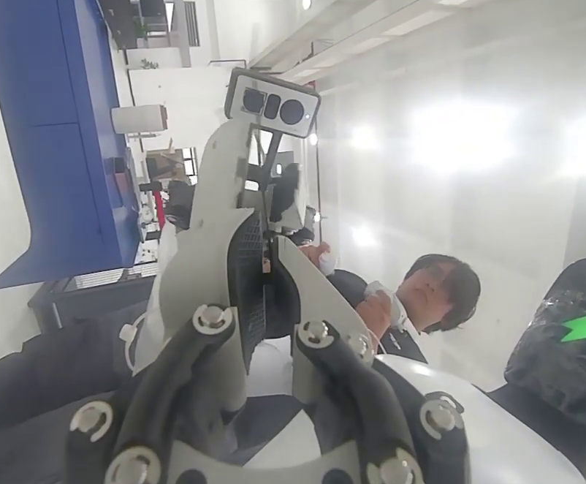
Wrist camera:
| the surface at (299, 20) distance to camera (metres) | 6.36 |
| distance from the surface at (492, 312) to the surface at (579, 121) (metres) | 2.59 |
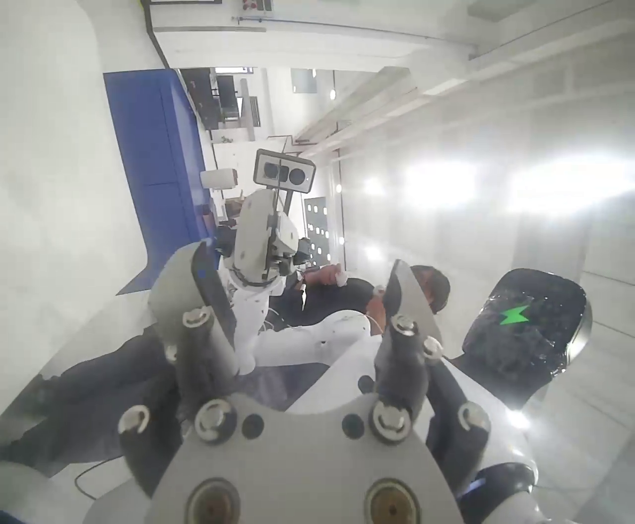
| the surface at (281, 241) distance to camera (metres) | 0.16 |
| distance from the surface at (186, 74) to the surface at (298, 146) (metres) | 3.57 |
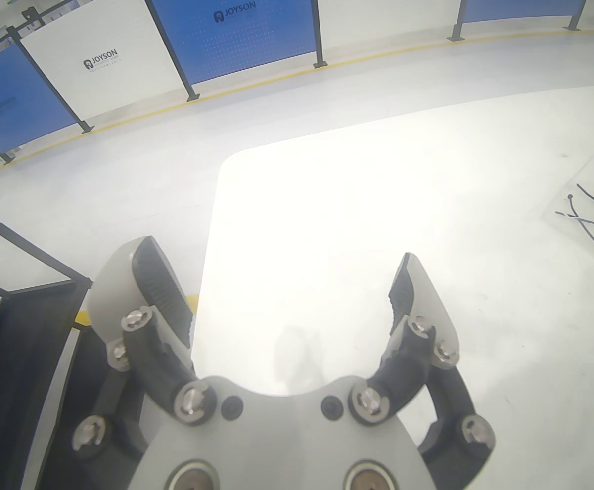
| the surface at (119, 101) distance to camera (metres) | 2.53 |
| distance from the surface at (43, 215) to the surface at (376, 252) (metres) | 2.65 |
